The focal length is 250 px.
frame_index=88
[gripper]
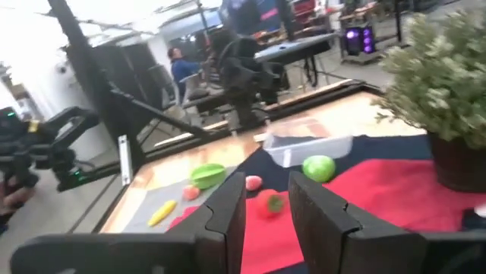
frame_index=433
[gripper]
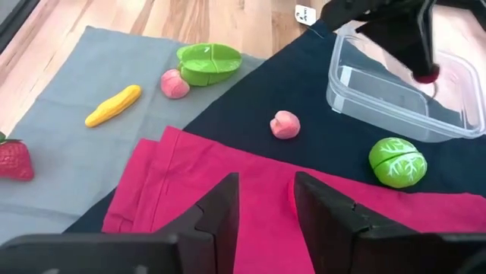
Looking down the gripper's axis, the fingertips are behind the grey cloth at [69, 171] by 101 millimeters.
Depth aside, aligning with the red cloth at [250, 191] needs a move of 5 millimeters to the left and 71 millimeters down.
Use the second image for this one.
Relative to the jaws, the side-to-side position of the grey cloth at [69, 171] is 169 millimeters to the left.
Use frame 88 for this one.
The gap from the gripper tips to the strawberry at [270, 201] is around 260 millimeters.
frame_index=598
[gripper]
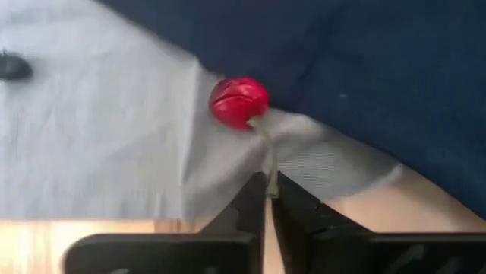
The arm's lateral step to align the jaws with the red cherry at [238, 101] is 13 millimeters to the left.
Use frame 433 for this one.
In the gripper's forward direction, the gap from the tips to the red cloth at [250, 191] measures 103 millimeters.
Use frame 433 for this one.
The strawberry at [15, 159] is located 218 millimeters from the end effector's fingertips.
